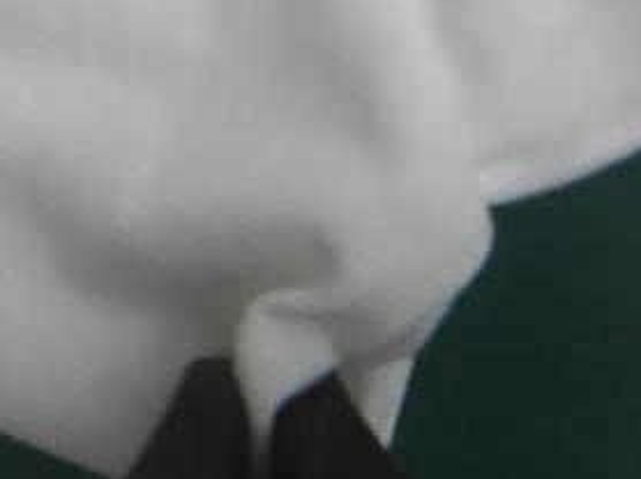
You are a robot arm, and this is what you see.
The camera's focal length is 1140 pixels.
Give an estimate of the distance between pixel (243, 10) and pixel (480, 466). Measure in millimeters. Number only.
71
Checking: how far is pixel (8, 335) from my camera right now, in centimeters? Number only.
14.3
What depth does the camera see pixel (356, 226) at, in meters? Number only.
0.130
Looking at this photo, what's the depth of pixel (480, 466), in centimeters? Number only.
15.9
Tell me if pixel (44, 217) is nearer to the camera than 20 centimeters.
Yes.
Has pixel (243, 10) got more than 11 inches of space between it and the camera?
No.
